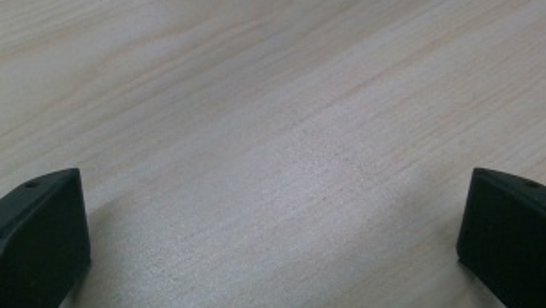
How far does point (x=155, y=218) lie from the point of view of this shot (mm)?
about 105 millimetres
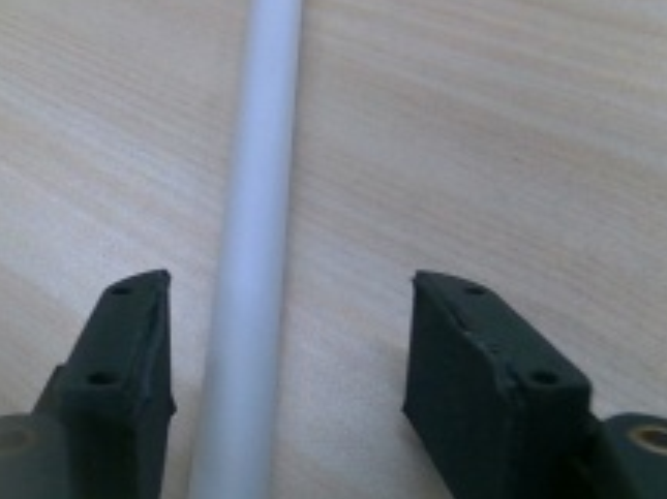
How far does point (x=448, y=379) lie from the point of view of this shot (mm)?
about 86 millimetres
